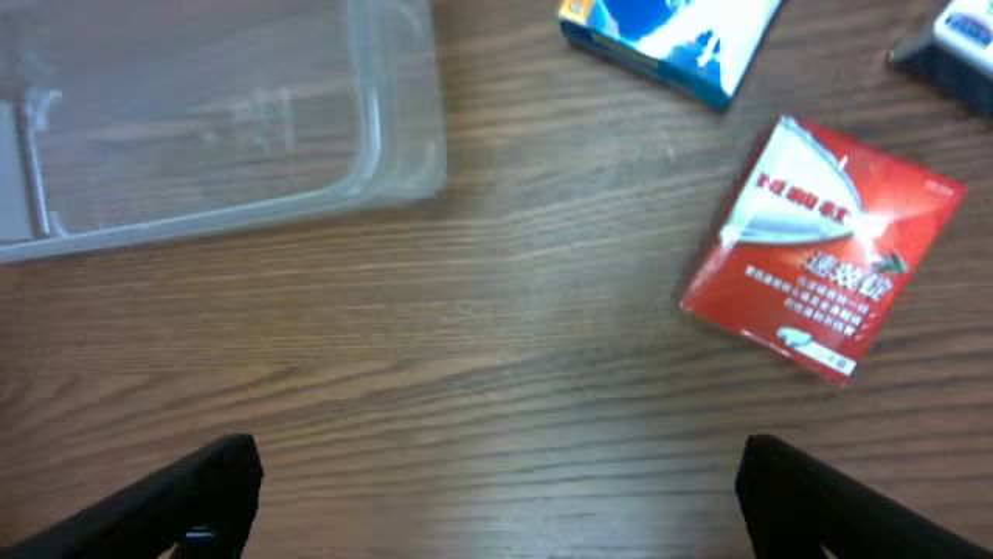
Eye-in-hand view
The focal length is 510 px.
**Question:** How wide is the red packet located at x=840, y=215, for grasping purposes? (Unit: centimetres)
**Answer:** 6.9 cm

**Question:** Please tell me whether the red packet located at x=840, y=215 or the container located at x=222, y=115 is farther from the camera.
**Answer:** the container

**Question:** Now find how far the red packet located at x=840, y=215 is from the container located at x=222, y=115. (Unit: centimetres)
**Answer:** 32.4 cm

